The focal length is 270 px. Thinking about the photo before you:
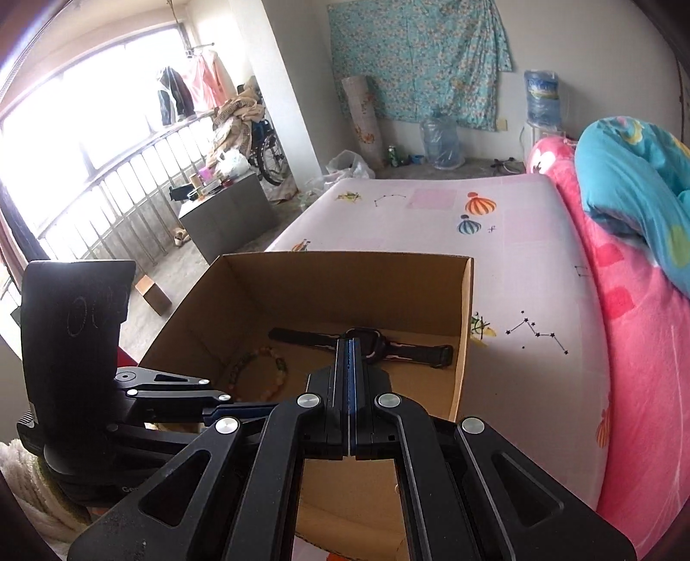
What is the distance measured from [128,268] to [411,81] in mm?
2087

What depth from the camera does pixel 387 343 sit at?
26.9 cm

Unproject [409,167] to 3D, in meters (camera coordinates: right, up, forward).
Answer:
(0.438, 0.900, 1.882)

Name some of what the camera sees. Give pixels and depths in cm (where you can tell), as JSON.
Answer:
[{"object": "pink blanket", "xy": [638, 345]}, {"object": "pale balloon-print sheet", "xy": [517, 259], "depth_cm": 30.4}]

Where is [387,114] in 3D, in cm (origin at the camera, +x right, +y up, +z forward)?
(27.3, 131.7, 175.0)

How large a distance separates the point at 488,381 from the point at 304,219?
47.7 cm

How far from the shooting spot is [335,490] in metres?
0.182

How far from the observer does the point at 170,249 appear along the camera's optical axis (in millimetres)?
2089

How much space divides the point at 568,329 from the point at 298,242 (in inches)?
17.93

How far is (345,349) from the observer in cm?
11.4

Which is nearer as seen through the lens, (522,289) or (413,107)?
(522,289)

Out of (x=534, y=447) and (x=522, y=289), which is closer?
(x=534, y=447)

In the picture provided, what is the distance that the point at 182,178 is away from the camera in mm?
2052

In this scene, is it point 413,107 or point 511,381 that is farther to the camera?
point 413,107

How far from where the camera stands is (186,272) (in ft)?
5.310

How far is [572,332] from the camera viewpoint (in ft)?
0.659

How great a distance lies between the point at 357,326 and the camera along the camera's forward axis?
29.8 centimetres

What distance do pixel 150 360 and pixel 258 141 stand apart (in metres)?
2.062
